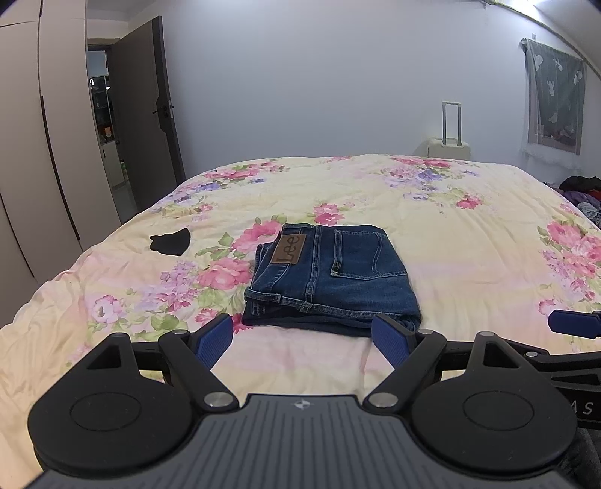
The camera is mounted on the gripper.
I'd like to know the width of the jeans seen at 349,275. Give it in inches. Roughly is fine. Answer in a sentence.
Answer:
The jeans seen at 349,275 measures 10 in across.
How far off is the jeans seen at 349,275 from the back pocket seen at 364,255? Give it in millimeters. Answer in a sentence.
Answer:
The segment joining the back pocket seen at 364,255 and the jeans seen at 349,275 has a length of 72 mm.
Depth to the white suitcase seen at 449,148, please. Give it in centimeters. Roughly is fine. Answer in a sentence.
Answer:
The range from the camera to the white suitcase seen at 449,148 is 184 cm.
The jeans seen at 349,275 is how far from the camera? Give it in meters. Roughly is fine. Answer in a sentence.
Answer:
The jeans seen at 349,275 sits 0.44 m from the camera.
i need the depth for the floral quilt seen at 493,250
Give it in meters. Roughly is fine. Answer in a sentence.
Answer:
The floral quilt seen at 493,250 sits 0.50 m from the camera.
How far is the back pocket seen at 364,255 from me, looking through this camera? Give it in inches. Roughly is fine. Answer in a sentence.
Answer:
From the lens, the back pocket seen at 364,255 is about 19 in away.
